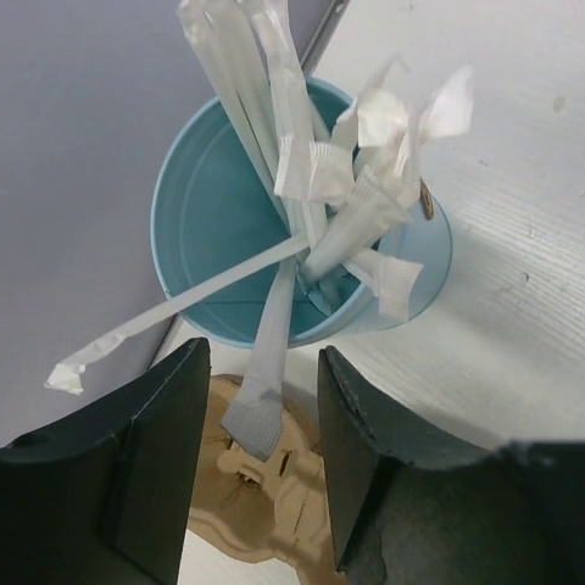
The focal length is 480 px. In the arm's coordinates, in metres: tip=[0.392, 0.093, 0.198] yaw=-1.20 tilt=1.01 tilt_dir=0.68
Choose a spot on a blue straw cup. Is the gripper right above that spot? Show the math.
Blue straw cup: at (213, 216)
Going straight down, the gripper lands at: (264, 352)
Gap right in the picture ≈ -0.065 m
Gap up in the picture ≈ 0.063 m
Picture right, in the arm's axes = (cos(yaw), sin(yaw)) = (cos(-1.20), sin(-1.20)) = (0.362, -0.932)
Picture up, in the arm's axes = (-sin(yaw), cos(yaw)) = (0.932, 0.362)
Move = gap right × picture right + gap up × picture up = -0.065 × (0.362, -0.932) + 0.063 × (0.932, 0.362) = (0.035, 0.083) m
New position = tip + move = (0.392, 0.093) + (0.035, 0.083) = (0.427, 0.176) m
Length of the move = √(0.035² + 0.083²) = 0.090 m
Lined up (within 0.02 m)? 0.090 ≥ 0.02, so no
